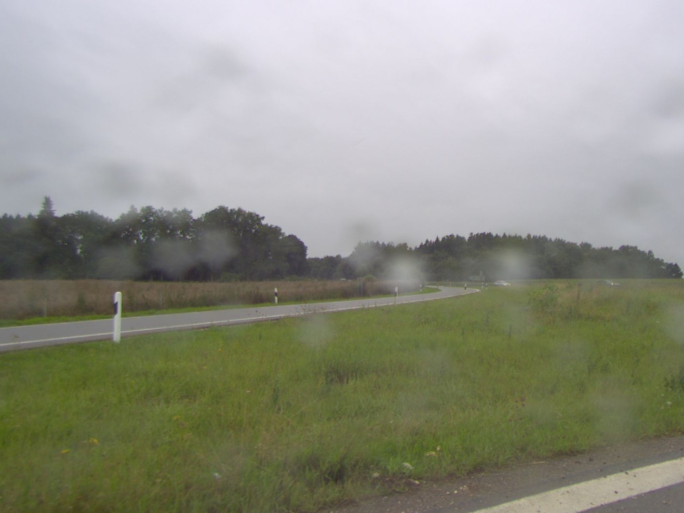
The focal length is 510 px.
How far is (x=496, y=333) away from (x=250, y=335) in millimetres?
5374

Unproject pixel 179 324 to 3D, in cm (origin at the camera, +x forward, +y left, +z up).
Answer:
(1303, 407, -166)

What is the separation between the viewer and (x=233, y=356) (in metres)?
8.91

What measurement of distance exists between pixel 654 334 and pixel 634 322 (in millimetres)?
1123

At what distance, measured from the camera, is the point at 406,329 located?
1115cm

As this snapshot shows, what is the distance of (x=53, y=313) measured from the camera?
21.0 meters

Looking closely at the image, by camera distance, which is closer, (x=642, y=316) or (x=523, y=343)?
(x=523, y=343)

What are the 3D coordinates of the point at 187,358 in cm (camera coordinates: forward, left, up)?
(917, 273, -173)

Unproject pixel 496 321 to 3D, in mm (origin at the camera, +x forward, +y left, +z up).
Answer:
(11970, -3698, -1488)

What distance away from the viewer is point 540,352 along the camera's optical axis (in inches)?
356

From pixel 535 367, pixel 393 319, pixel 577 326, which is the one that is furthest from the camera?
pixel 393 319

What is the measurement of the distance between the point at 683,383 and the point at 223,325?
10599mm

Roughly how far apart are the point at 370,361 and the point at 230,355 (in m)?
2.69

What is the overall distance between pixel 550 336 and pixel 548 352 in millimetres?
1013

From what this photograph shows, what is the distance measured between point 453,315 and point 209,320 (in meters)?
6.72

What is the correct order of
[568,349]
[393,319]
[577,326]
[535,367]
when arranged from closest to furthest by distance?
1. [535,367]
2. [568,349]
3. [577,326]
4. [393,319]

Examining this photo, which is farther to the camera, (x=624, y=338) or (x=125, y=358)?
(x=624, y=338)

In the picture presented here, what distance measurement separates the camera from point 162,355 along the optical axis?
9.40 meters

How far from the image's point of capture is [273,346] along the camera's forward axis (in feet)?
31.4

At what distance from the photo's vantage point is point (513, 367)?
311 inches

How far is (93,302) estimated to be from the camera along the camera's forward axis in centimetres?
2353

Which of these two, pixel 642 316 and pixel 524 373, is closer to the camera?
pixel 524 373

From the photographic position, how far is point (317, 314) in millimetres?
16739
